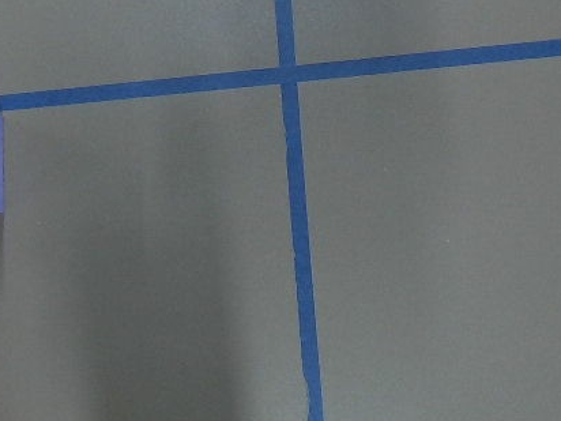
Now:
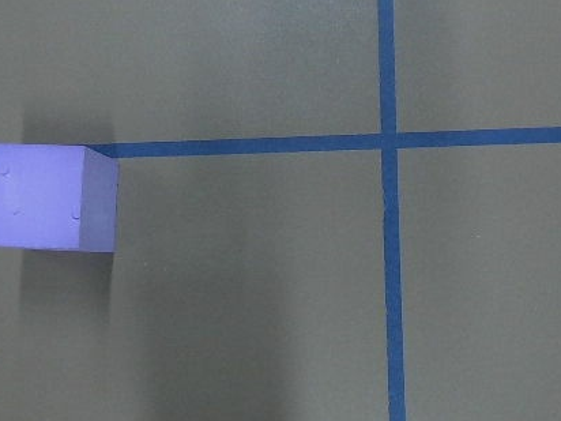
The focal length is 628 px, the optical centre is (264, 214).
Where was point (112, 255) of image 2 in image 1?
[2, 216]
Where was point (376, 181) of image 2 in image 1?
[277, 119]
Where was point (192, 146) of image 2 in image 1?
[81, 93]
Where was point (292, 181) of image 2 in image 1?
[188, 124]
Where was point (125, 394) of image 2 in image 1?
[26, 361]
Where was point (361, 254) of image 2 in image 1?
[266, 196]
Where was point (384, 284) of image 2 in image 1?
[291, 226]
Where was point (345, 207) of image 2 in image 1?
[246, 148]
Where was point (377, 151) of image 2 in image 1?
[277, 87]
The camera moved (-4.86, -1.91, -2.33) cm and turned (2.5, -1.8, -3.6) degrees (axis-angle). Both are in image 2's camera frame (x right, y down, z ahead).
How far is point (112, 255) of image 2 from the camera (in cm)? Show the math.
Match in image 1: (2, 216)
Lens distortion: small
With the camera's turn undone = (2, 216) rotated by (-2.5, 1.8, 3.6) degrees = (24, 228)
Disparity in x = 24 - 112 = -88 px
Pixels from centre = 24 - 264 = -240 px
Depth = (focal length * move right - pixels from centre * move ahead) / disparity = (628 * (-4.86) - (-240) * (-2.33)) / (-88) = (-3052.08 - 559.2) / (-88) = -3611.28 / (-88) = 41.0 cm
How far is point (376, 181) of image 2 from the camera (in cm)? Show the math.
Match in image 1: (277, 119)
Lens distortion: small
With the camera's turn undone = (277, 119) rotated by (-2.5, 1.8, 3.6) degrees = (302, 148)
Disparity in x = 302 - 376 = -74 px
Pixels from centre = 302 - 264 = 38 px
Depth = (focal length * move right - pixels from centre * move ahead) / disparity = (628 * (-4.86) - 38 * (-2.33)) / (-74) = (-3052.08 - (-88.54)) / (-74) = -2963.54 / (-74) = 40.0 cm
